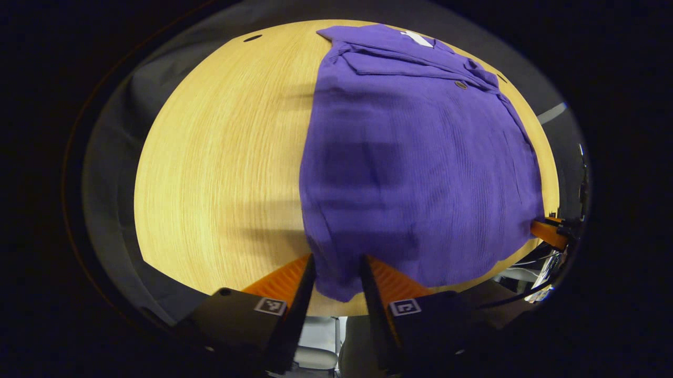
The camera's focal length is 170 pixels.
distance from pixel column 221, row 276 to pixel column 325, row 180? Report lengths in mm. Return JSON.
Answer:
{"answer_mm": 165}
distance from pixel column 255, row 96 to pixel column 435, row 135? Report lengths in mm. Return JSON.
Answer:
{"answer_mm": 215}
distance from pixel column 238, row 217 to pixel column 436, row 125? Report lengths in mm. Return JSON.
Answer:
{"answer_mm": 231}
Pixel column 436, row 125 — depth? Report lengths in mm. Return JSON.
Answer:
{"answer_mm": 146}
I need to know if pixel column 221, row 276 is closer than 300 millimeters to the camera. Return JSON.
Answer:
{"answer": true}
